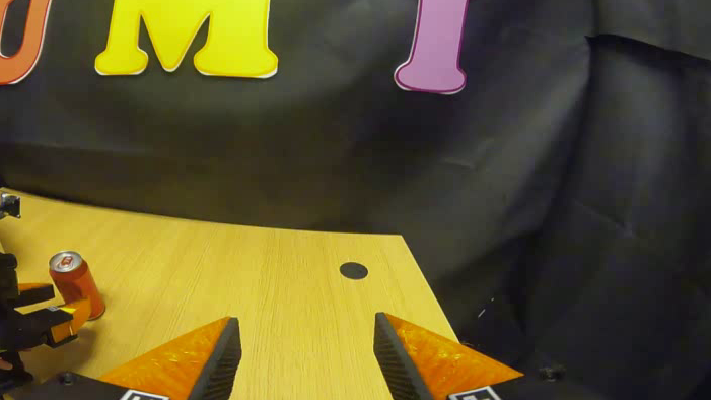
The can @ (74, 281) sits 29.7 centimetres from the camera.
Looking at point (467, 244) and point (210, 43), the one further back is point (467, 244).
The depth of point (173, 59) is 43.8 centimetres.
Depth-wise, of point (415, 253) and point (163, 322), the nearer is point (163, 322).
